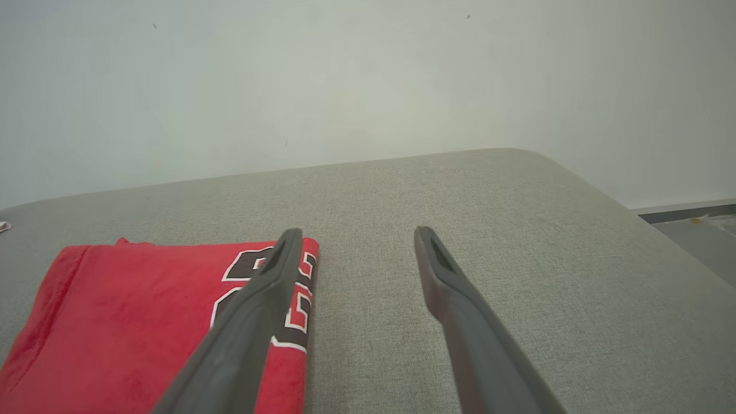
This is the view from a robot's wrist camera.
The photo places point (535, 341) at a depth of 195 millimeters.
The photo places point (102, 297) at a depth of 203 millimeters.
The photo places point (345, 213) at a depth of 328 millimeters.
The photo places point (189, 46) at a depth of 510 millimeters.
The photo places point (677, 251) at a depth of 252 millimeters.
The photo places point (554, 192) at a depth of 350 millimeters.
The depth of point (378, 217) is 319 millimeters.
